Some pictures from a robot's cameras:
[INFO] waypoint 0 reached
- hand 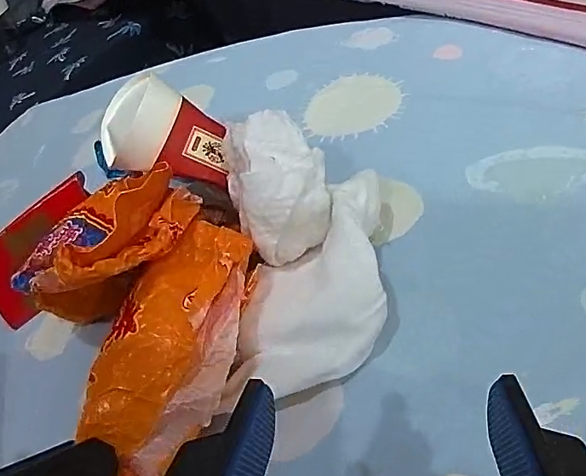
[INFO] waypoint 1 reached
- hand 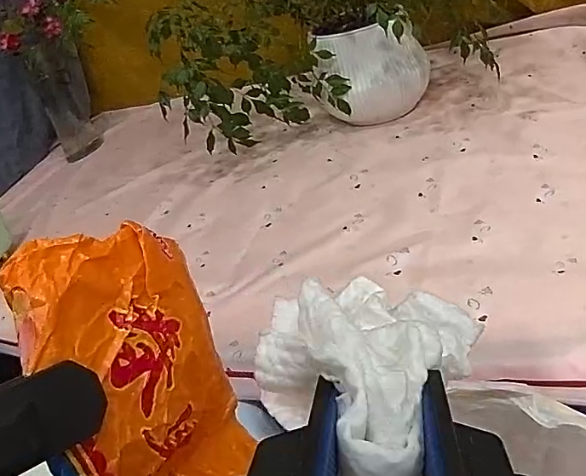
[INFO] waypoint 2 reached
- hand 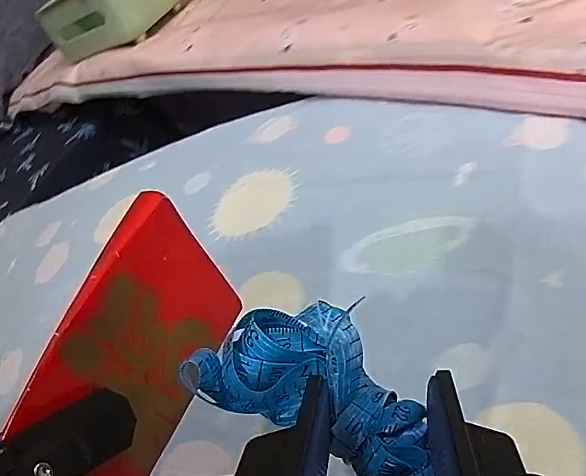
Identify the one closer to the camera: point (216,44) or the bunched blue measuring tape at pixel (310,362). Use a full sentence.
Checking point (216,44) against the bunched blue measuring tape at pixel (310,362), the one with less depth is the bunched blue measuring tape at pixel (310,362).
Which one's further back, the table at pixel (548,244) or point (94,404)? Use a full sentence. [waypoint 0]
Between the table at pixel (548,244) and point (94,404), the one lying at greater depth is the table at pixel (548,244).
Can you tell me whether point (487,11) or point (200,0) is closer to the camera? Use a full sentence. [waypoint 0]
Measured from the camera, the closer of point (487,11) and point (200,0) is point (487,11).
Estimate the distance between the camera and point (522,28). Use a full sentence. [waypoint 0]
Point (522,28) has a depth from the camera of 31.3 cm.
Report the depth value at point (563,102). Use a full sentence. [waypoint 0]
The depth of point (563,102) is 26.2 cm.
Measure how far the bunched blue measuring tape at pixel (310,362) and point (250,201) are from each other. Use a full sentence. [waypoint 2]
A string stretched from the bunched blue measuring tape at pixel (310,362) to point (250,201) would measure 24.4 cm.
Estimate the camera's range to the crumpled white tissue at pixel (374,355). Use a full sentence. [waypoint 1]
The crumpled white tissue at pixel (374,355) has a depth from the camera of 11.1 cm.
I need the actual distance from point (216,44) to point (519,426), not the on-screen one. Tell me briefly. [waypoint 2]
Straight-line distance, point (216,44) to point (519,426): 43.6 cm.
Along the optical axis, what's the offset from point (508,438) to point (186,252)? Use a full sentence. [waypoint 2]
Point (186,252) is farther from the camera than point (508,438) by 7.5 cm.
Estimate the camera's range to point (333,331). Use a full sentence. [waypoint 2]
The range from the camera to point (333,331) is 13.3 cm.
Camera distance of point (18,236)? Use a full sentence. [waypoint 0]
The z-distance from the camera to point (18,236) is 27.5 cm.
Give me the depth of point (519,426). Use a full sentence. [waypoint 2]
The range from the camera to point (519,426) is 18.5 cm.
